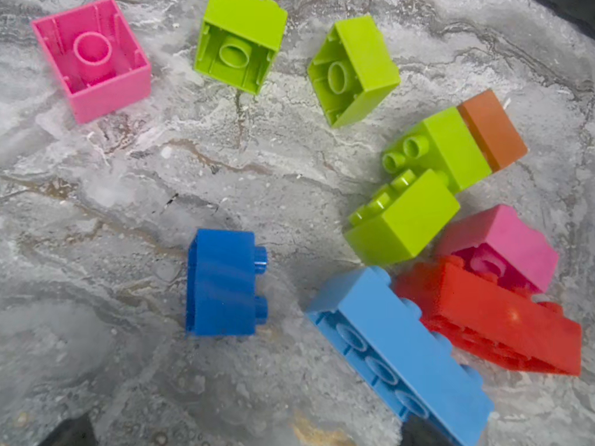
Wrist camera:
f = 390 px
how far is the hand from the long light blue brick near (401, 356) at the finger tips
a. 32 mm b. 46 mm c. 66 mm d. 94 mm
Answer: c
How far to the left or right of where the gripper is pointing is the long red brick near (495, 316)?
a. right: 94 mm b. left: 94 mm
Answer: a
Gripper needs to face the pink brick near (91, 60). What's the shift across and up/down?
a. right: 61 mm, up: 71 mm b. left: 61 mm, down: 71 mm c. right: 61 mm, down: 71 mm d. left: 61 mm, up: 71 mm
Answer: d
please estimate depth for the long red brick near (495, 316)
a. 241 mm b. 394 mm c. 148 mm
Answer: c
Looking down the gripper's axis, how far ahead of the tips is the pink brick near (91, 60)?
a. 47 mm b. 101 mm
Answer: b
